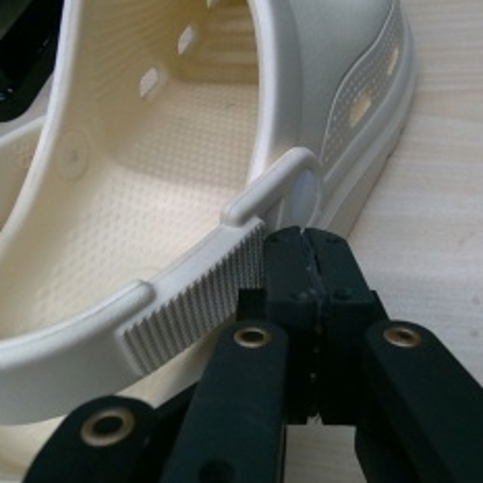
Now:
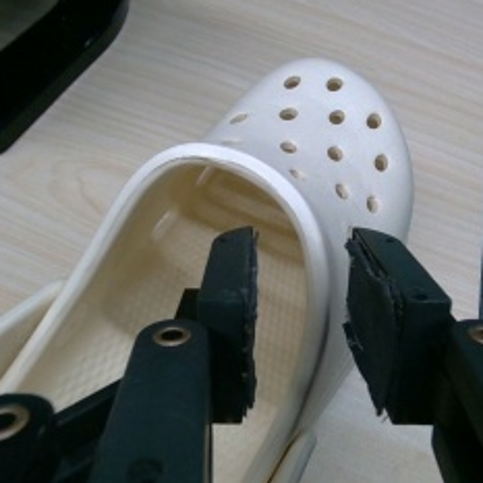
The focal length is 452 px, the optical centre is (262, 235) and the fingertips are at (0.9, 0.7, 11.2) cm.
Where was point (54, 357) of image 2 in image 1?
[67, 193]
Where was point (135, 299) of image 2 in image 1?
[142, 146]
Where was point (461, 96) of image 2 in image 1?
out of view
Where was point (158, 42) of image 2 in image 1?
out of view
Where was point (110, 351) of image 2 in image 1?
[126, 188]
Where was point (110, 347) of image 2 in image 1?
[125, 184]
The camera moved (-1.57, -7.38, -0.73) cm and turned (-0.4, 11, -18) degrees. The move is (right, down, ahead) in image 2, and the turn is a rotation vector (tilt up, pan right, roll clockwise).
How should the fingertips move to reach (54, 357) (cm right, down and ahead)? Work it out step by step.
Match in image 1: (67, 193)
Lens distortion: small
Without the rotation = (67, 193) rotated by (0.4, -11, 18) degrees = (-19, 106)
Shift in y = 106 - 357 = -251 px
Pixels from centre = 106 - 235 = -129 px
Depth = (focal length * move down - pixels from centre * move ahead) / shift = (452 * (-7.38) - (-129) * (-0.73)) / (-251) = (-3335.76 - 94.17) / (-251) = -3429.93 / (-251) = 13.7 cm
Right of the camera = (x - centre x) * depth / focal length = (54 - 262) * 13.7 / 452 = -6.3 cm
Down from the camera = (y - centre y) * depth / focal length = (357 - 235) * 13.7 / 452 = 3.7 cm
Offset = (right, down, depth) - fingertips = (-6.3, 3.7, 13.7) - (0.9, 0.7, 11.2) = (-7.2, 3.0, 2.5) cm
Between the fingers? no
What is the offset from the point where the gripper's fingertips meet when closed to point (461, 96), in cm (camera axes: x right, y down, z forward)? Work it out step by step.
Match in image 1: out of view, so can't triangulate
Depth by eye ≈ 31.9 cm
Right of the camera = (x - centre x) * depth / focal length = (461 - 262) * 31.9 / 452 = 14.0 cm
Down from the camera = (y - centre y) * depth / focal length = (96 - 235) * 31.9 / 452 = -9.8 cm
Offset = (right, down, depth) - fingertips = (14.0, -9.8, 31.9) - (0.9, 0.7, 11.2) = (13.1, -10.5, 20.7) cm
Between the fingers? no
